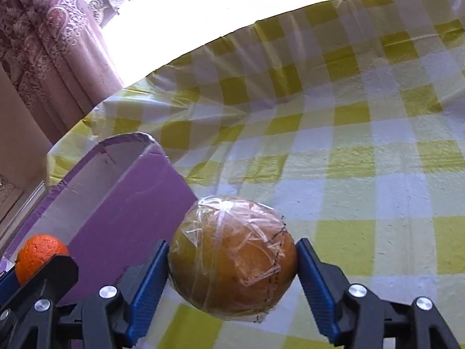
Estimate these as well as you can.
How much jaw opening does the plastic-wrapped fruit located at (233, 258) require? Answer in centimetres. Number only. 5.7
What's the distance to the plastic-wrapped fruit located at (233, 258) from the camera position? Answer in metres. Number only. 0.095
